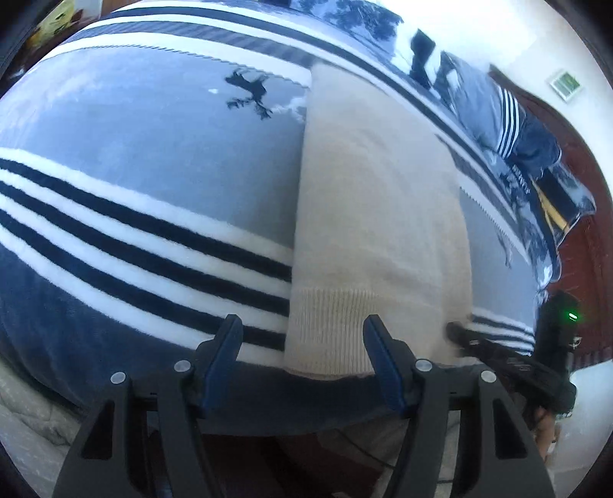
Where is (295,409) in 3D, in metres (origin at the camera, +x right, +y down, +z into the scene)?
(-0.006, 0.113, 0.146)

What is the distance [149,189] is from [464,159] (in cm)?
68.1

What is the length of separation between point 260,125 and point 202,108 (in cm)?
6.7

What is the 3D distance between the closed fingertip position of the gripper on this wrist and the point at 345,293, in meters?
0.040

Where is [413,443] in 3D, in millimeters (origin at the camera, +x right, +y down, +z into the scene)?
(28, 47, 40)

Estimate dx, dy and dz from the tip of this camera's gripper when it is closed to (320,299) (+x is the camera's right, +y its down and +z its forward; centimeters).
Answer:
(1.1, -0.6, 2.3)

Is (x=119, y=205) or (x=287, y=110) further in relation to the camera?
(x=287, y=110)

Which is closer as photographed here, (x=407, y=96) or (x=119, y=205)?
(x=119, y=205)

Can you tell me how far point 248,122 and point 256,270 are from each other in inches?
6.11

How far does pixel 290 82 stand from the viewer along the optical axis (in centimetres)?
26.4

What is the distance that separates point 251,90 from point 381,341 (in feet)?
0.947

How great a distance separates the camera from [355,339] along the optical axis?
150 mm

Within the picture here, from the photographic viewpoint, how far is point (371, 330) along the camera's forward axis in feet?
0.327

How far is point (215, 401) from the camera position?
6.8 cm

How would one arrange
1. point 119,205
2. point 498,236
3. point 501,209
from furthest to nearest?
1. point 501,209
2. point 498,236
3. point 119,205

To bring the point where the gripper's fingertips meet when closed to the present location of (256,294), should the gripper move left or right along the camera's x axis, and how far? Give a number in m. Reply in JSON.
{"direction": "left", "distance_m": 0.033}

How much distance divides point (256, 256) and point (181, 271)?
0.056m

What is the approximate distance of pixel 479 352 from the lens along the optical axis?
0.173 metres

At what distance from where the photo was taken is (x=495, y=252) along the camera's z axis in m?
0.393

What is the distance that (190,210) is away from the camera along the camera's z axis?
16.0 centimetres

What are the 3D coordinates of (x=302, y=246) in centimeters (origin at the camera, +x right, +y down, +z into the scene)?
(-0.1, -0.7, 16.9)

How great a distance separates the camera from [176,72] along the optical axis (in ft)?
0.641

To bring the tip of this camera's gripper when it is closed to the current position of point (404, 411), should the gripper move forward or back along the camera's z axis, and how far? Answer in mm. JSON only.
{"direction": "back", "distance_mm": 73}

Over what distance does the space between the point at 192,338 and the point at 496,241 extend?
0.606m

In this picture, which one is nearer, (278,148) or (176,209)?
(176,209)

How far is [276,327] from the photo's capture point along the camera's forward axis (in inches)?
6.32

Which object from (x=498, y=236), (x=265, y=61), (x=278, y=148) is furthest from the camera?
(x=498, y=236)
